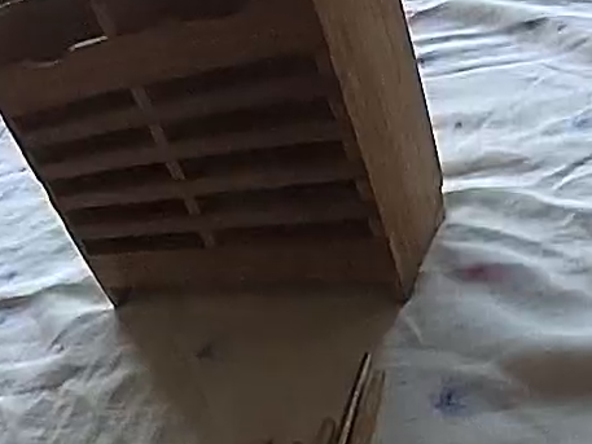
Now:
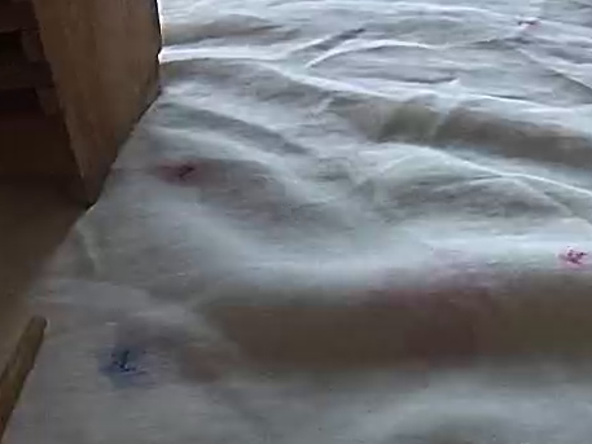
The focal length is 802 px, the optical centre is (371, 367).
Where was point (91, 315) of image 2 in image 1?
[422, 372]
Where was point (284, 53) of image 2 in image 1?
[535, 180]
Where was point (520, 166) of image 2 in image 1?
out of view
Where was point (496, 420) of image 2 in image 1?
out of view
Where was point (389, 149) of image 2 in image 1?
out of view
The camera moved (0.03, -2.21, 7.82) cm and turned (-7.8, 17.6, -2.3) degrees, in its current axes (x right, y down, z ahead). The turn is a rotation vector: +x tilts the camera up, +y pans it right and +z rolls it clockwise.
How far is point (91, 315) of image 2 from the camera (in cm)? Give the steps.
Match in image 1: (422, 372)
Lens distortion: too large to triangulate
Depth by eye ~ 16.6 cm
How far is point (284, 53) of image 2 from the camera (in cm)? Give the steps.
Match in image 1: (535, 180)
Lens distortion: too large to triangulate
Depth by eye ~ 23.0 cm
